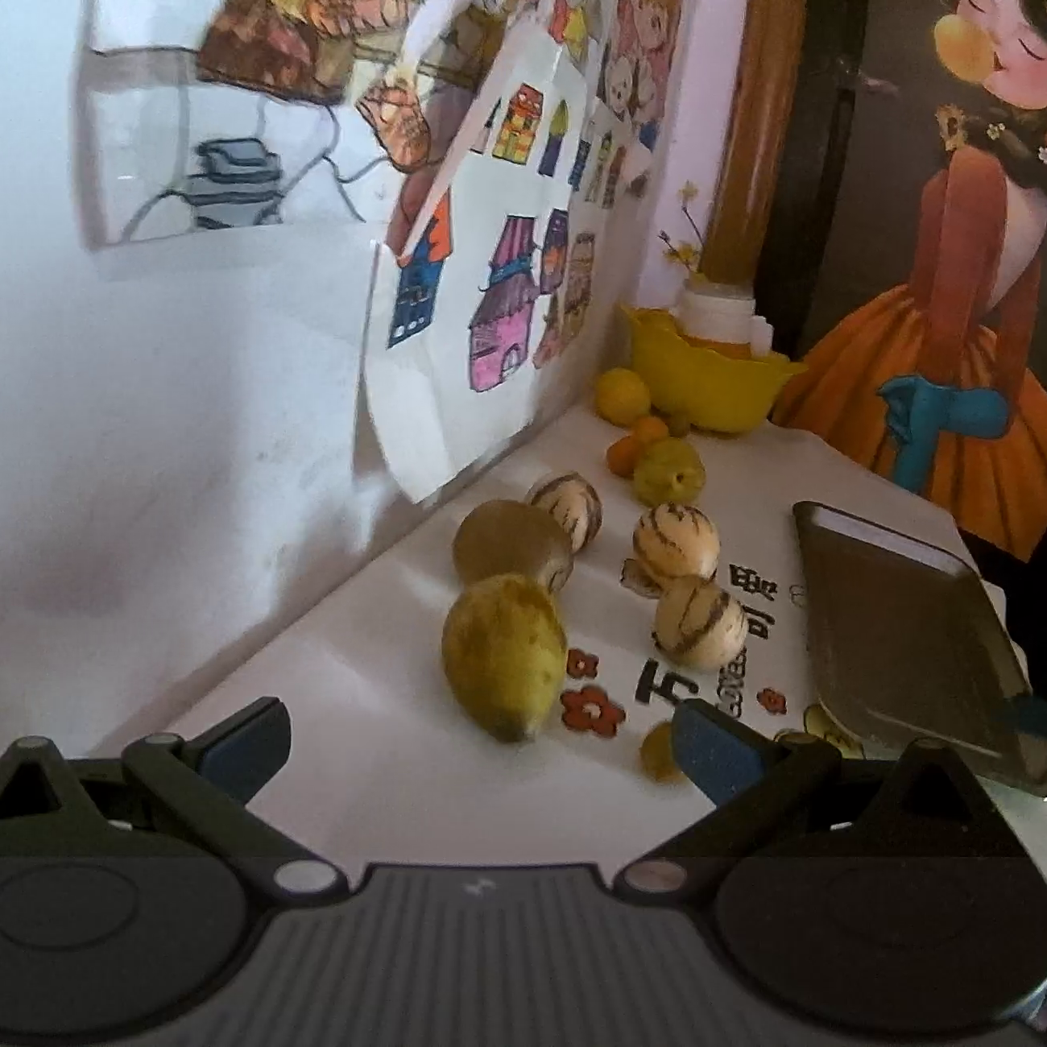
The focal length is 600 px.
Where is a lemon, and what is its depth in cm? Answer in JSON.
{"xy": [620, 391], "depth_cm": 55.4}
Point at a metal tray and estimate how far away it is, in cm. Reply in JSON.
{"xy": [911, 648], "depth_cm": 33.9}
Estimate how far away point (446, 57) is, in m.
0.19
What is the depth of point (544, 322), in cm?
38.7
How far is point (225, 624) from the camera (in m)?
0.23
